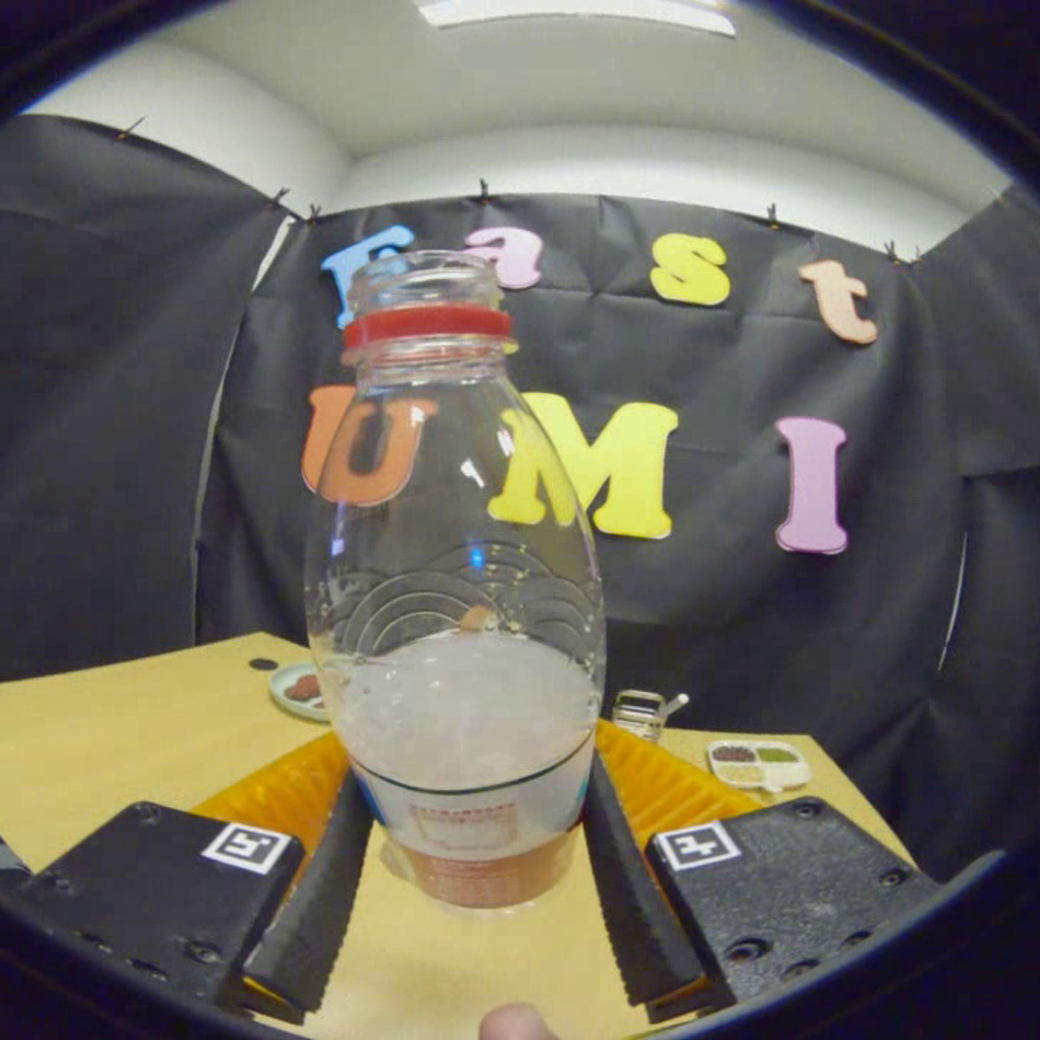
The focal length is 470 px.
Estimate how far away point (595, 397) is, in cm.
86.8
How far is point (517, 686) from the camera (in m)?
0.085
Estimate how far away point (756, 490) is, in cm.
74.5
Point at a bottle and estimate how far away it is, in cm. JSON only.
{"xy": [451, 575], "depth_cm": 8.2}
